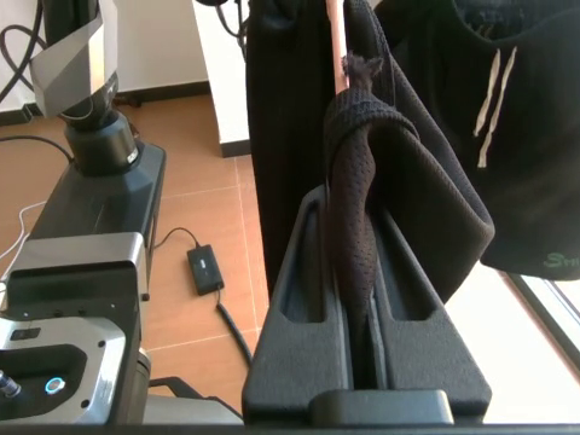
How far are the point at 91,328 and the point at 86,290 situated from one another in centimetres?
6.0

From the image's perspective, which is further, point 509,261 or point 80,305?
point 509,261

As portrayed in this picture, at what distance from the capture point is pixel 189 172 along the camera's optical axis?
2.044 meters

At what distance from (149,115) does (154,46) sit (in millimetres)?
417

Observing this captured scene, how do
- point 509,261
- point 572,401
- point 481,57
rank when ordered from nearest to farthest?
point 481,57 → point 509,261 → point 572,401

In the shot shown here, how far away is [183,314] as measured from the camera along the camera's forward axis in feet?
4.622

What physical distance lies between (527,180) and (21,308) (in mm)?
711

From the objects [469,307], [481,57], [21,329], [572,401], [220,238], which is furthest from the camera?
[220,238]

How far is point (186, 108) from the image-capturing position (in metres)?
2.562

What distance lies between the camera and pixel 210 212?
1.801 m

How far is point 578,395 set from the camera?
1.059 m

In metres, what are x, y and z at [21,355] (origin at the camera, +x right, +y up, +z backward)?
(-0.271, -0.140, -0.405)

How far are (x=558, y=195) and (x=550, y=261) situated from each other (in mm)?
141

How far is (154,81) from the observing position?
8.469ft

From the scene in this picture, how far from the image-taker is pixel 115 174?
1.919 feet

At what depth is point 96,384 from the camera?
37.8 centimetres

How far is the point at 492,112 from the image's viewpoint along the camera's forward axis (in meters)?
0.562

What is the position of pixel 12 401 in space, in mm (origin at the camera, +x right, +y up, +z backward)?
(-265, -177, -384)

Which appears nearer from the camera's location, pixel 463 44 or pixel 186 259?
pixel 463 44

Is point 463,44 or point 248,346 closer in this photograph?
point 463,44

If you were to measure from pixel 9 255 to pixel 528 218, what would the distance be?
1.926 m

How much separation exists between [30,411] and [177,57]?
2478 millimetres

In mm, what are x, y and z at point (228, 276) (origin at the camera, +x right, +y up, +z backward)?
(-232, -227, -1522)
